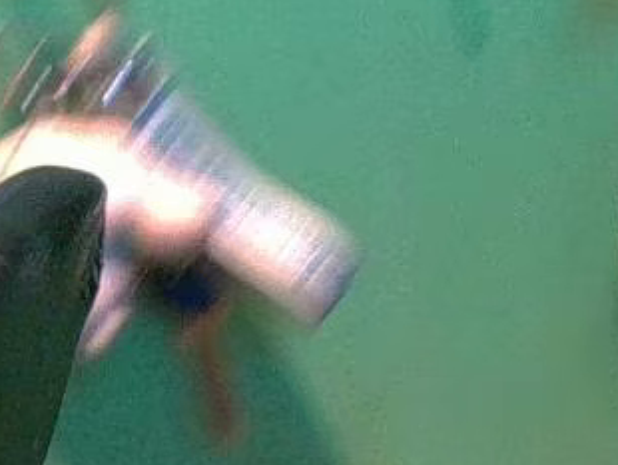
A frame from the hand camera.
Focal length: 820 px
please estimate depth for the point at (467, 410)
The depth is 254 mm.

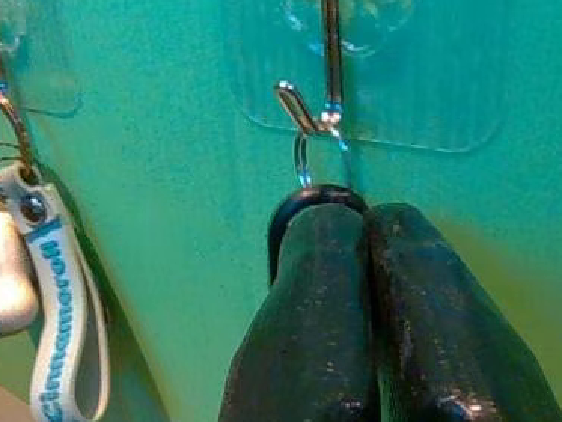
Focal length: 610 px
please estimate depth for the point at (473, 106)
The depth is 92 mm.

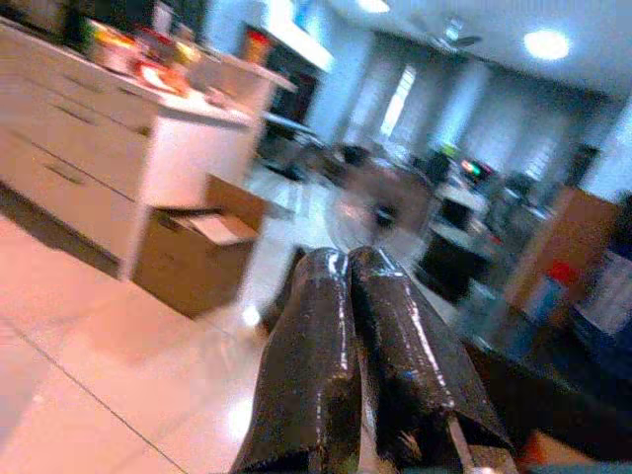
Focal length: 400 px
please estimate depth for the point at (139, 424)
The depth is 876 mm.

